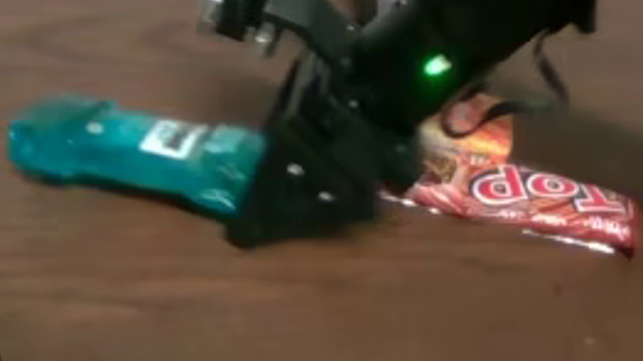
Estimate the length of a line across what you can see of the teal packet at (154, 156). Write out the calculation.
Actual span ≈ 13.5 cm
Edge pixels: (11, 127), (252, 176)
Span in pixels = √((252 − 11)² + (176 − 127)²) = 246 px
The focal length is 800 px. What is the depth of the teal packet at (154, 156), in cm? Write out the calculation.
Distance from the camera = focal length × actual span ÷ span in pixels = 800 × 13.5 ÷ 246 = 43.9 cm
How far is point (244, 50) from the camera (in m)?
0.578
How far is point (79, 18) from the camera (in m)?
0.580
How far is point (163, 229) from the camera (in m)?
0.425
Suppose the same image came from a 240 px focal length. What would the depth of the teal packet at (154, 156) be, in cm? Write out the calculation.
Distance from the camera = focal length × actual span ÷ span in pixels = 240 × 13.5 ÷ 246 = 13.2 cm
